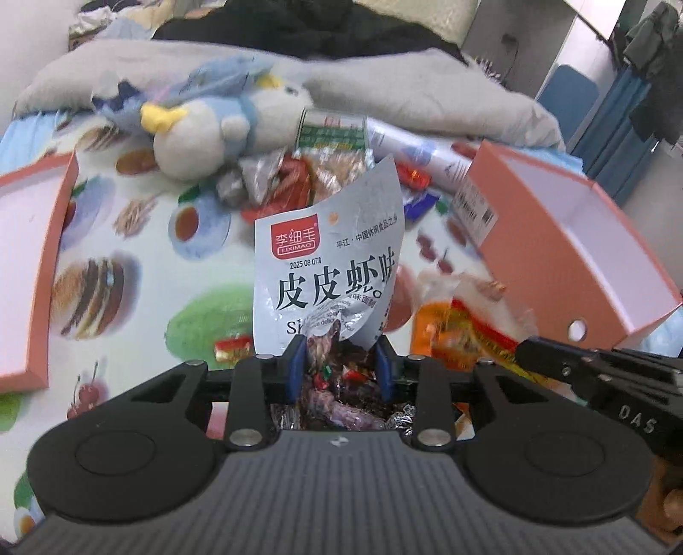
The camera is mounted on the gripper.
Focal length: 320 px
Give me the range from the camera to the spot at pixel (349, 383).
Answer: ~13.0 centimeters.
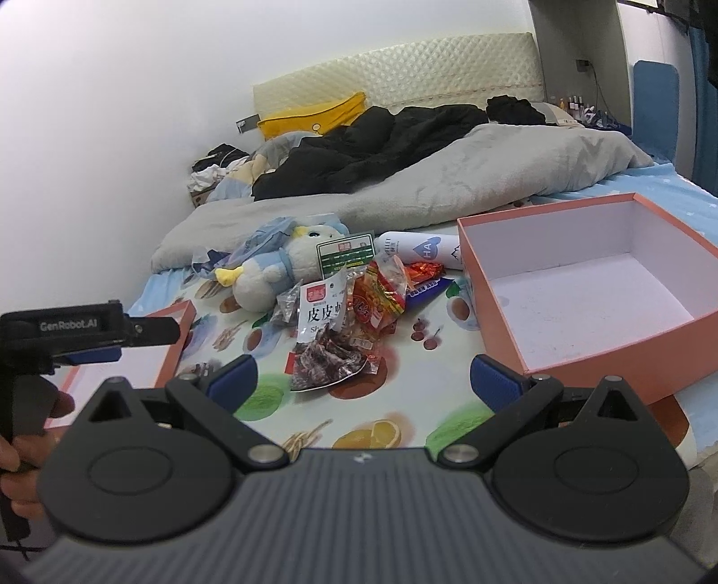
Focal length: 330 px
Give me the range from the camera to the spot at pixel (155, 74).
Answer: ~142.2 centimeters.
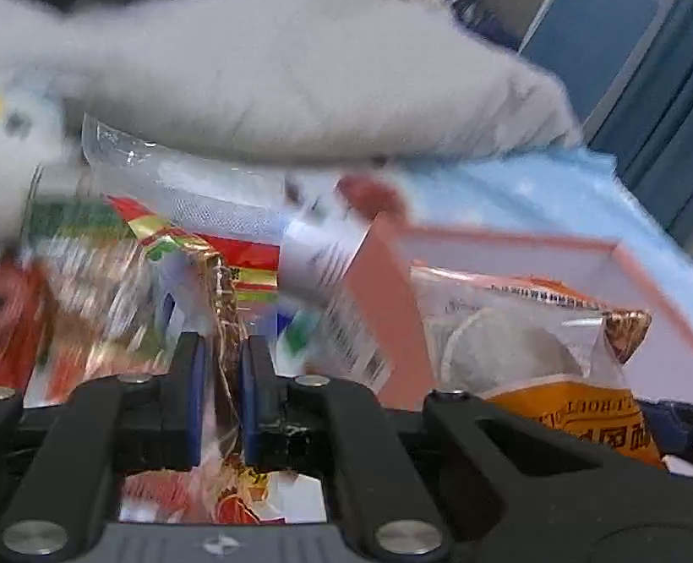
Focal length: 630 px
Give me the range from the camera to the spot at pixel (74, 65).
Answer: ~50.4 centimeters.
